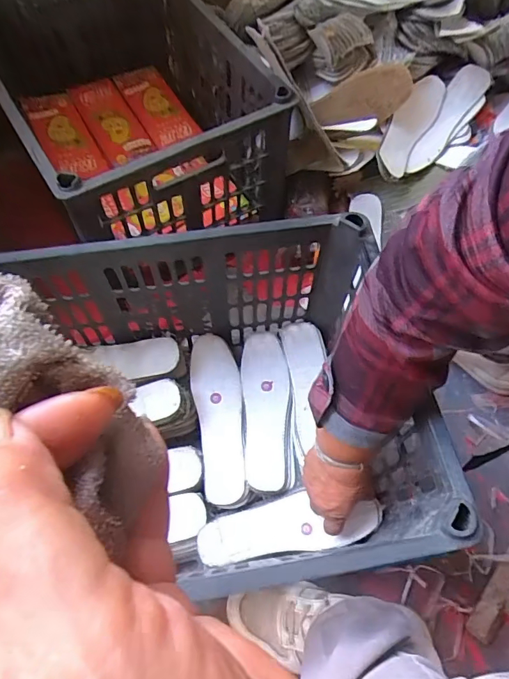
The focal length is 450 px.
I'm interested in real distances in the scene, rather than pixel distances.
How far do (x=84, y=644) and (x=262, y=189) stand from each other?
0.738 m

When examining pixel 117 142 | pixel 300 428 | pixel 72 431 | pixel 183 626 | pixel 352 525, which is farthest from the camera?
pixel 117 142

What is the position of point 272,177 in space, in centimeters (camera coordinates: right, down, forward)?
(2.8, -25.9, 71.6)

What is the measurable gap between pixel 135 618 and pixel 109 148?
0.913m

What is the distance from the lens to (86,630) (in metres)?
0.062

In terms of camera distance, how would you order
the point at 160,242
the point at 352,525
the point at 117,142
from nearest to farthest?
1. the point at 160,242
2. the point at 352,525
3. the point at 117,142

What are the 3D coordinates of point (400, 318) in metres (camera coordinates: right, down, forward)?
(0.100, -0.015, 0.305)

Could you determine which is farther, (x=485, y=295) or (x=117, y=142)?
(x=117, y=142)

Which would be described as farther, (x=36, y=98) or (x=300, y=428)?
(x=36, y=98)

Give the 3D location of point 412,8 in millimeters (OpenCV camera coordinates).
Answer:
(271, -570, 770)

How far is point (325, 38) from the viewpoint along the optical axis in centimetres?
72.0

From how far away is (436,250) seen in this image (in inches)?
10.43

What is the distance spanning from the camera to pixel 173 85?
930 millimetres

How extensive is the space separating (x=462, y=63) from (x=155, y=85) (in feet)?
1.923

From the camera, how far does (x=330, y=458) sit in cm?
46.1

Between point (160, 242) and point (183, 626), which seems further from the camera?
point (160, 242)

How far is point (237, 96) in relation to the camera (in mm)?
752

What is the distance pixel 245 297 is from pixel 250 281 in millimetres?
36

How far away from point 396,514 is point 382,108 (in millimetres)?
620

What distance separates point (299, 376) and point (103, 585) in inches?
22.86

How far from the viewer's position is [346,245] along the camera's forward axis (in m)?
0.512

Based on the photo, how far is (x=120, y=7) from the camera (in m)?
0.915

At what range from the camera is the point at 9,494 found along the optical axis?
0.074 metres
